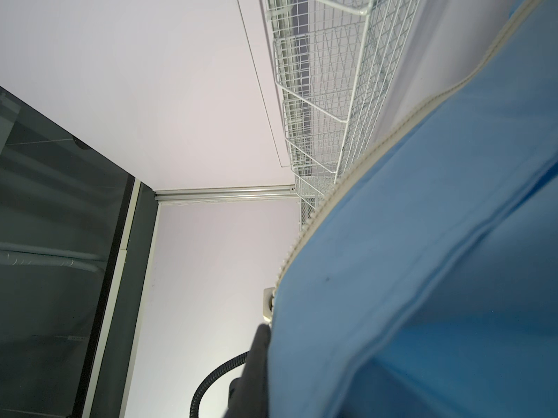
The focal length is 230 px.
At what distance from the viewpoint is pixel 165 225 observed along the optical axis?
87.0 centimetres

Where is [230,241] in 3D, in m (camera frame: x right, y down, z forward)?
(-0.168, 0.105, 0.813)

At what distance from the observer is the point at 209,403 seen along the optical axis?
2.232 ft

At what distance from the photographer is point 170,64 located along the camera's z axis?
0.391 m

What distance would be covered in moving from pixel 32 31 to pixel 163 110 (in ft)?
0.673

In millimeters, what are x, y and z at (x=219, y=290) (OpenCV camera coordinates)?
(-195, 249, 771)

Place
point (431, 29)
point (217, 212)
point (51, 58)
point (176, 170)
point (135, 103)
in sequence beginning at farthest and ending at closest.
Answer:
point (217, 212), point (176, 170), point (135, 103), point (51, 58), point (431, 29)

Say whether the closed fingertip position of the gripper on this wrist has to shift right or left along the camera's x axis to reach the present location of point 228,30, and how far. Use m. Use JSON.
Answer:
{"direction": "left", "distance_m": 0.071}

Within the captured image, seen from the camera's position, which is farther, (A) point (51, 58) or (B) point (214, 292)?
(B) point (214, 292)

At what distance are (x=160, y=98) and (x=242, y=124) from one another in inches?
6.82

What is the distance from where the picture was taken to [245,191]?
834 mm

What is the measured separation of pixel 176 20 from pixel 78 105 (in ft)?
1.086

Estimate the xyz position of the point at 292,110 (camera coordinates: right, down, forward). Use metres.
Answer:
(0.024, -0.174, 0.437)

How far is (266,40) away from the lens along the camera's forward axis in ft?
1.132

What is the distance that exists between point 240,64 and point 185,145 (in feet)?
0.967

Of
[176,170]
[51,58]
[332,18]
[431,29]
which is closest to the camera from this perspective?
[332,18]

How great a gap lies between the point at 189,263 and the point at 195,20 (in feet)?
2.228

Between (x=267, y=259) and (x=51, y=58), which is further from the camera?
(x=267, y=259)

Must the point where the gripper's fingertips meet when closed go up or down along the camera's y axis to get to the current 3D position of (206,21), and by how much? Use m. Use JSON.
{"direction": "up", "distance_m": 0.297}

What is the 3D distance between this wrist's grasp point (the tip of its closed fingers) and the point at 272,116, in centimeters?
47.1

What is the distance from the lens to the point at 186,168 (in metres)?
0.716

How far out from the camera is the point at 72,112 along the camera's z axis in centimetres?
50.3

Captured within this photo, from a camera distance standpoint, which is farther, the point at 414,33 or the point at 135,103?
the point at 135,103

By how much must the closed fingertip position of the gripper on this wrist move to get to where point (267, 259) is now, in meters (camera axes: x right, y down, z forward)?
(-0.036, 0.108, 0.681)

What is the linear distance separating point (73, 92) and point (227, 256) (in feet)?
1.830

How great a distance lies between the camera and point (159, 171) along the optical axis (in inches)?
29.10

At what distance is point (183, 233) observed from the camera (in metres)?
0.849
